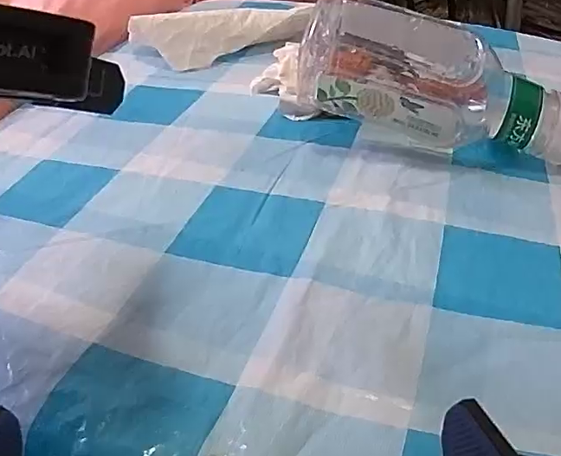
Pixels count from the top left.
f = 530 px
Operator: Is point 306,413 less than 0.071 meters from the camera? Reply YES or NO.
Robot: NO.
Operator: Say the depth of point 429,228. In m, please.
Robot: ~0.234 meters.
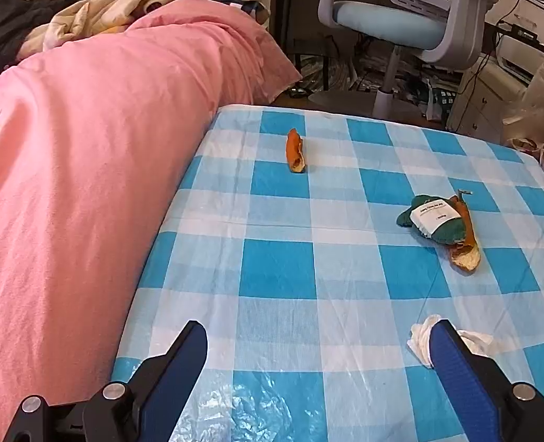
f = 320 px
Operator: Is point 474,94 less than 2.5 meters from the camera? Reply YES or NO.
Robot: YES.
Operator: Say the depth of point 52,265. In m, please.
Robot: ~0.182 meters.
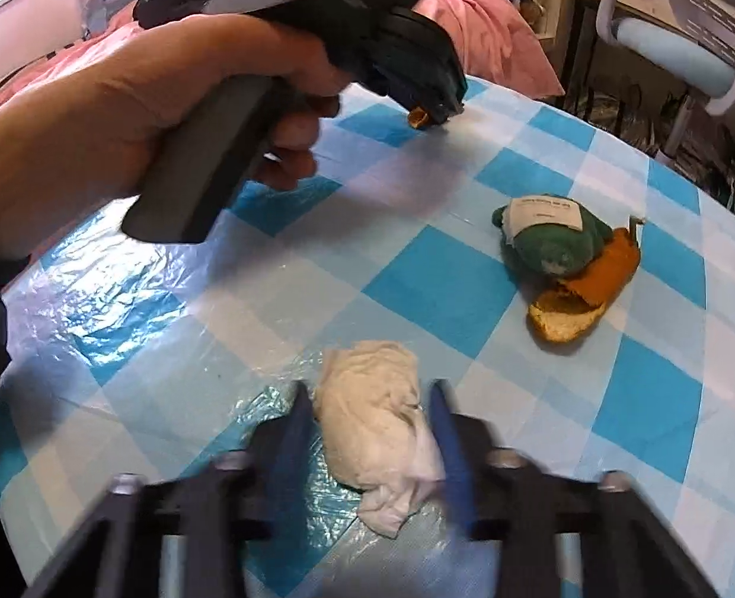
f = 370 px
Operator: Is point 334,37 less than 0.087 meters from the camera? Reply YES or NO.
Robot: NO.
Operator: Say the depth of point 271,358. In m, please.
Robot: ~0.142 meters.
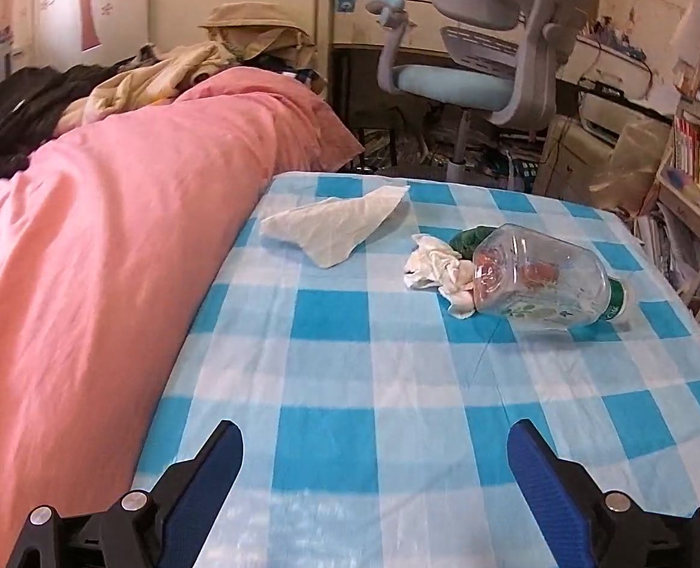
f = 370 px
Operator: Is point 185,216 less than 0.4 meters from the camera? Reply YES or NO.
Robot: YES.
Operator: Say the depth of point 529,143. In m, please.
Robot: ~1.472 meters.
